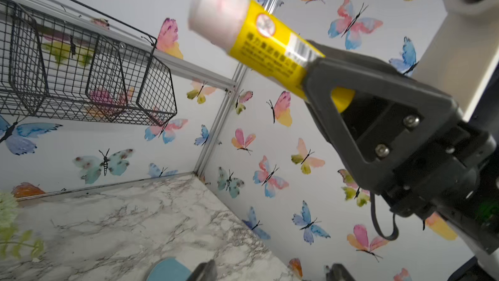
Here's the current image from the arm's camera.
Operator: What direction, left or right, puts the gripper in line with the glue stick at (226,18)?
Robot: left
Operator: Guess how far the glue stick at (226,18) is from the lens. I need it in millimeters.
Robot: 75
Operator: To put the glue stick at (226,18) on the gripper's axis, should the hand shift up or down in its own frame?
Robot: up
